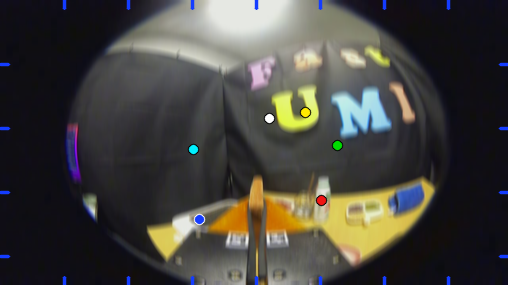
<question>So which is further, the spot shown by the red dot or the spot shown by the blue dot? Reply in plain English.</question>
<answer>The spot shown by the red dot.</answer>
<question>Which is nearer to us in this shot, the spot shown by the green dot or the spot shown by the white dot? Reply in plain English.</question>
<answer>The spot shown by the green dot, by the look of it.</answer>
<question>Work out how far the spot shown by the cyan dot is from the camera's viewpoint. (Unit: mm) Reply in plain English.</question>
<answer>Approximately 692 mm.</answer>
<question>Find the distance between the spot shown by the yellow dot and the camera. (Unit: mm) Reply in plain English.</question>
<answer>About 641 mm from the camera.</answer>
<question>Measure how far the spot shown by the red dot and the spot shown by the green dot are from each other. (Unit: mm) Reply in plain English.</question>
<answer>It's about 366 mm.</answer>
